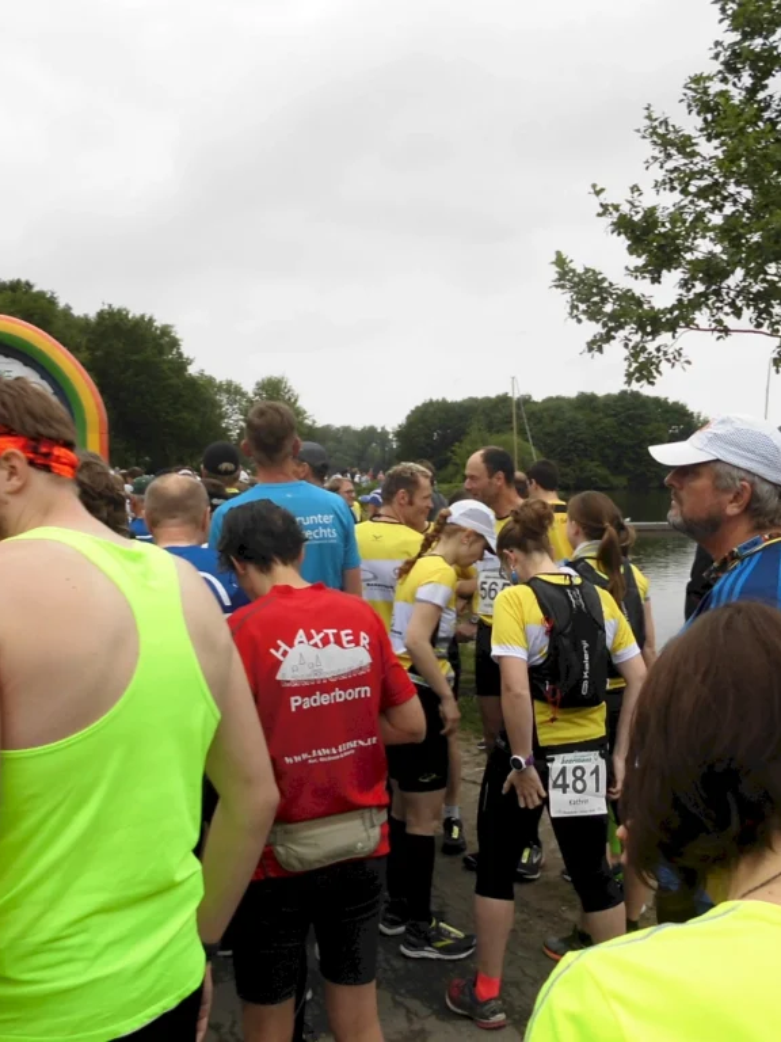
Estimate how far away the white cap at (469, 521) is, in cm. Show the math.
Endpoints: (448, 507), (496, 536)
Actual span ≈ 20.3 cm
Span in the image = √((496 - 448)² + (536 - 507)²) = 56 px
Focal length ≈ 1040 px
Depth = focal length · actual span / span in the image = 1040 · 20.3 / 56 = 377.0 cm
